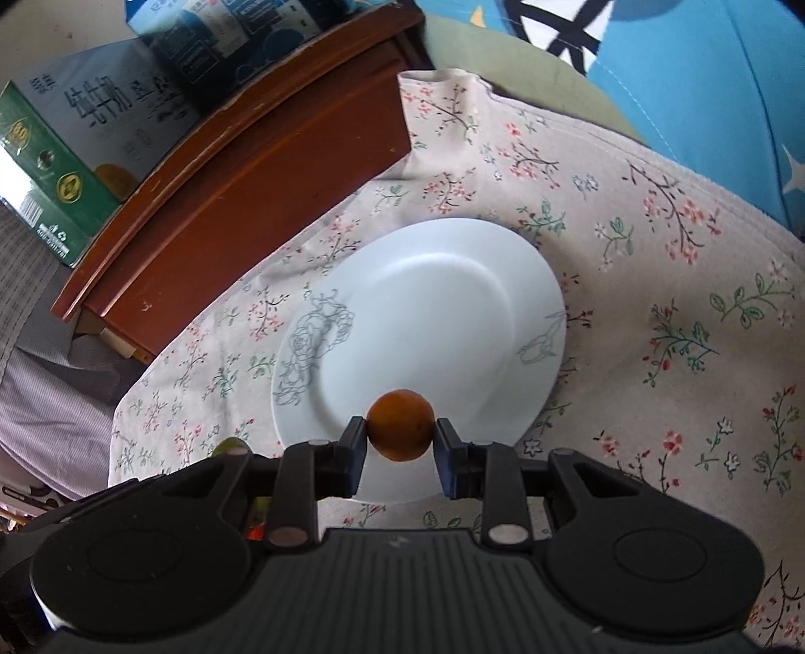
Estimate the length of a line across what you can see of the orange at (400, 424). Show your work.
True span ~ 2.8 cm
Edge pixels: (398, 390), (403, 460)
Span in pixels = sqrt((403 - 398)**2 + (460 - 390)**2) = 70 px
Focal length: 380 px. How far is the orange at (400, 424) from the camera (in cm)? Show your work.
Distance = focal length * true span / span in pixels = 380 * 2.8 / 70 = 15.2 cm
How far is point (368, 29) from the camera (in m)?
0.233
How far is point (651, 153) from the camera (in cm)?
11.9
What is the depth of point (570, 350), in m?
0.192
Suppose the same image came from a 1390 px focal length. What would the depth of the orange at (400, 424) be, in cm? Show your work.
Distance = focal length * true span / span in pixels = 1390 * 2.8 / 70 = 55.6 cm
